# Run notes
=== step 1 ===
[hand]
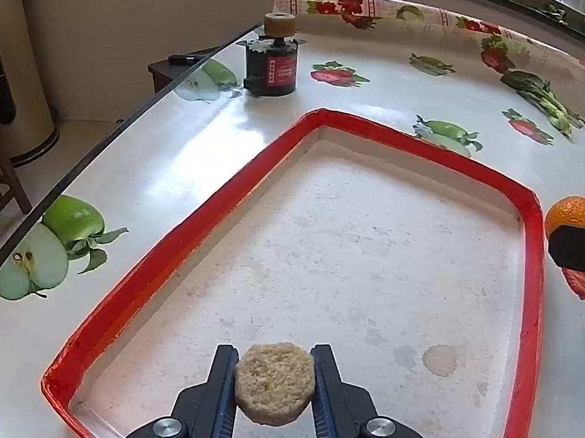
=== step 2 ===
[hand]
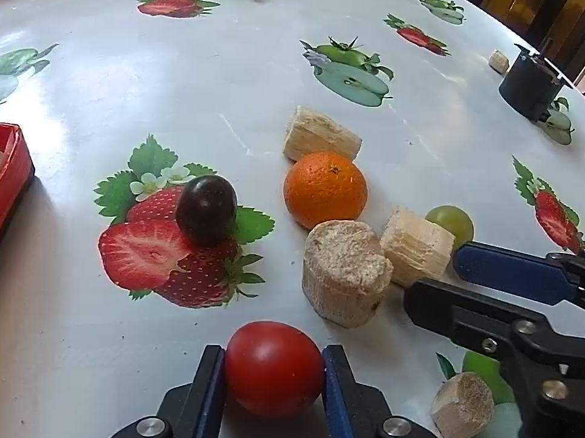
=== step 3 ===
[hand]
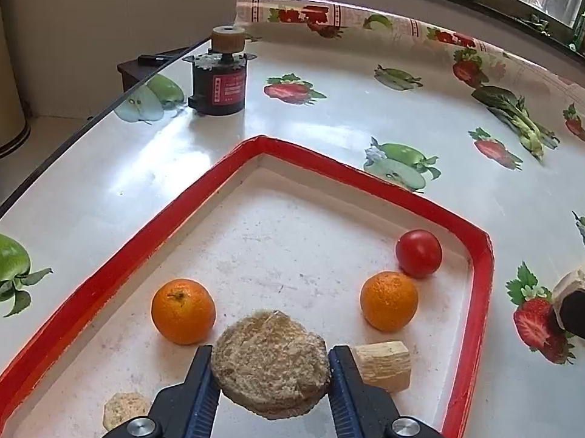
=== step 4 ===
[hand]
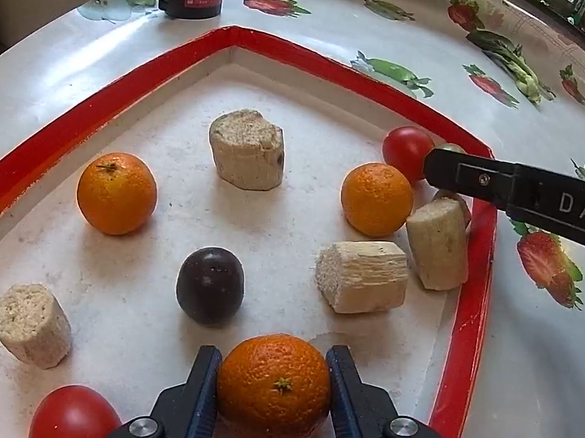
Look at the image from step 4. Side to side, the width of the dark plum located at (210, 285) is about 2.4 cm.
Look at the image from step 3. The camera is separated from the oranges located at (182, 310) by 18.6 cm.
